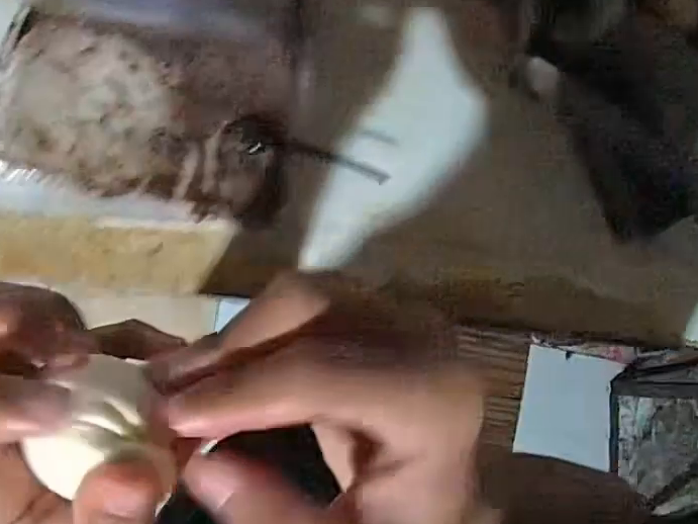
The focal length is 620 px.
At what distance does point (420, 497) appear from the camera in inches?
6.82

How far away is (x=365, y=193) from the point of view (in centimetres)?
57.3

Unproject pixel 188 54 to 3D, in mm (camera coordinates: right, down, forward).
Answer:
(-138, -195, 546)

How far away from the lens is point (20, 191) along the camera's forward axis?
0.487 metres

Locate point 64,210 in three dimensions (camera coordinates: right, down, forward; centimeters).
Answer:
(-24.4, -4.8, 49.9)

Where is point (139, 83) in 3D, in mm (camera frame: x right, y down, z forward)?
(-182, -167, 534)

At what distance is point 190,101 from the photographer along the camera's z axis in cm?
54.1

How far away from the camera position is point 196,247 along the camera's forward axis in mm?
530

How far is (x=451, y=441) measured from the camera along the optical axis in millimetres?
173

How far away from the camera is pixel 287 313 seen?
17.1 centimetres

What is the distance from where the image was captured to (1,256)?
1.601 ft

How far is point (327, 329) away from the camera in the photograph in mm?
167
